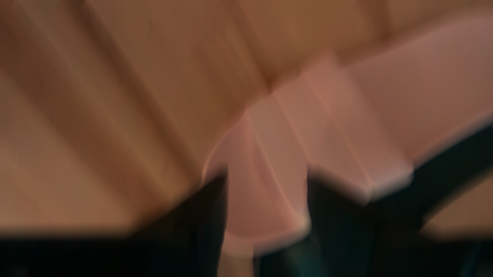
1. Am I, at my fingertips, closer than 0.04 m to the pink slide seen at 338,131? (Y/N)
N.
